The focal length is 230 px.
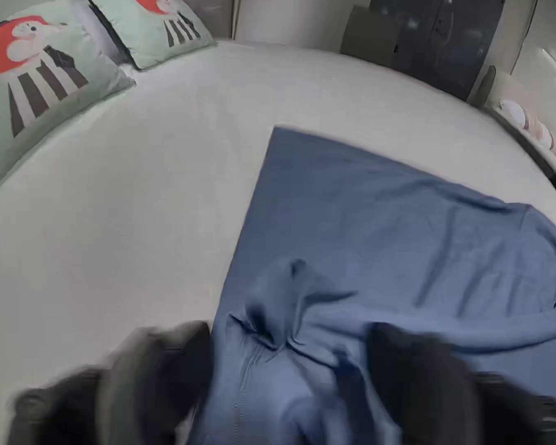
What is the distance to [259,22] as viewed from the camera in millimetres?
1807

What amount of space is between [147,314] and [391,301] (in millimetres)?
179

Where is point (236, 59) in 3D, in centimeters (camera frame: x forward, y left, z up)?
(58.7, 13.2, 48.7)

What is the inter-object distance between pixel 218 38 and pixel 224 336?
2.422 metres

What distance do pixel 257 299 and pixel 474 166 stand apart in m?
0.474

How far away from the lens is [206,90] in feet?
1.274

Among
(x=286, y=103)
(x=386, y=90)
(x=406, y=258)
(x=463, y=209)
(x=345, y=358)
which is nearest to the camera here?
(x=345, y=358)

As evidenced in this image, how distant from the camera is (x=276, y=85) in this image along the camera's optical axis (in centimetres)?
43.2

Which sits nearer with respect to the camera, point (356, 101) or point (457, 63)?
point (356, 101)

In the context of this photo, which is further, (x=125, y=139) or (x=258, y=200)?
(x=125, y=139)

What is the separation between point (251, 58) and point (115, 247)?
2.245ft

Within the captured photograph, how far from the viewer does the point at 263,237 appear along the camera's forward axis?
18.7cm

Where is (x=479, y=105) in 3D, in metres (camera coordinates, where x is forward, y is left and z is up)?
(1.798, -2.309, 1.376)

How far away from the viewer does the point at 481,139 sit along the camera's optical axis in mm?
487

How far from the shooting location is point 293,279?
0.160 m

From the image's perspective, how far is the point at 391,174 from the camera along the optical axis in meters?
0.261

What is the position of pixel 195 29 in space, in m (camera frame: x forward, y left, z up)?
(0.613, 0.307, 0.682)

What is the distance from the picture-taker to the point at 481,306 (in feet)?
0.508

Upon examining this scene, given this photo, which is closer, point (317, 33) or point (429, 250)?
point (429, 250)

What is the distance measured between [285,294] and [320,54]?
1.014m

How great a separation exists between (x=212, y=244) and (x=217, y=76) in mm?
455

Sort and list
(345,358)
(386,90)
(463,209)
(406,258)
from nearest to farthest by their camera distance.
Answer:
1. (345,358)
2. (406,258)
3. (463,209)
4. (386,90)

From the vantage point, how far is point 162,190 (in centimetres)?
21.1
